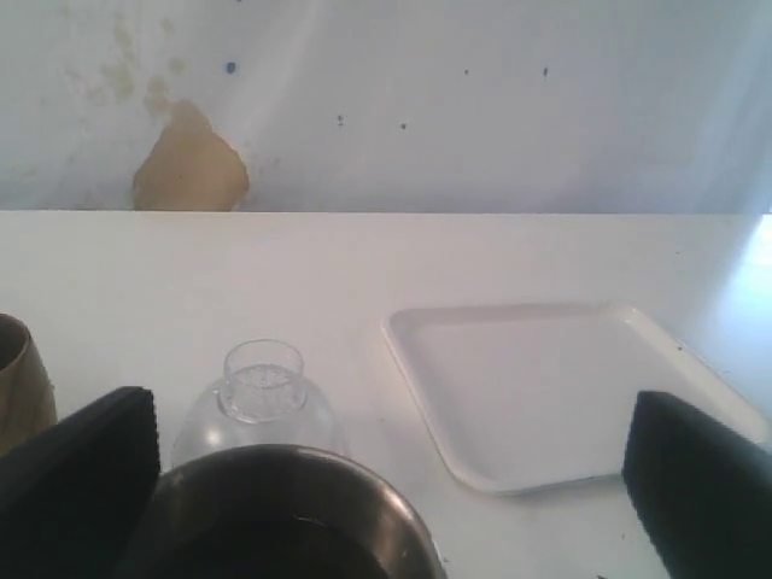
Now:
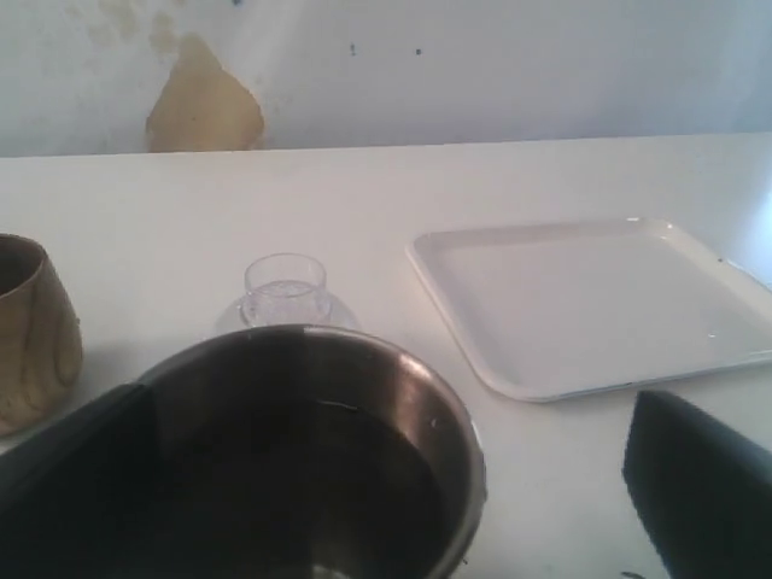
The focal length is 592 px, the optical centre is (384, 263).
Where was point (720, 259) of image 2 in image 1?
[680, 347]
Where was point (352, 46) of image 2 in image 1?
[340, 117]
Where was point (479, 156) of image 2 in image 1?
[456, 226]
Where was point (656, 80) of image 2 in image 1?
[626, 161]
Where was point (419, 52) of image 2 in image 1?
[404, 126]
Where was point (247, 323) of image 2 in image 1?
[225, 413]
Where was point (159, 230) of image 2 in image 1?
[140, 294]
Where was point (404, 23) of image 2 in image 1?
[391, 99]
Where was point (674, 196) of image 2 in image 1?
[640, 277]
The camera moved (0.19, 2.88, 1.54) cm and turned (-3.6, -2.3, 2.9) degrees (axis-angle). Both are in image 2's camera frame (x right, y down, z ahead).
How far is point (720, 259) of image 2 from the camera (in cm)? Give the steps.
In image 1: (680, 347)
Lens distortion: small
With the camera's turn undone = (680, 347) rotated by (3.6, 2.3, -2.9) degrees = (711, 295)
Parallax in y = 295 - 259 = 36 px
Pixels from centre = 295 - 263 = 32 px
Depth = (focal length * move down - pixels from centre * move ahead) / parallax = (592 * 2.88 - 32 * 1.54) / 36 = (1704.96 - 49.28) / 36 = 1655.68 / 36 = 46.0 cm
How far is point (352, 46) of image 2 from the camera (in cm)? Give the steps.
In image 1: (340, 117)
Lens distortion: small
With the camera's turn undone = (340, 117) rotated by (3.6, 2.3, -2.9) degrees = (355, 79)
Parallax in y = 79 - 46 = 33 px
Pixels from centre = 79 - 263 = -184 px
Depth = (focal length * move down - pixels from centre * move ahead) / parallax = (592 * 2.88 - (-184) * 1.54) / 33 = (1704.96 - (-283.36)) / 33 = 1988.32 / 33 = 60.3 cm
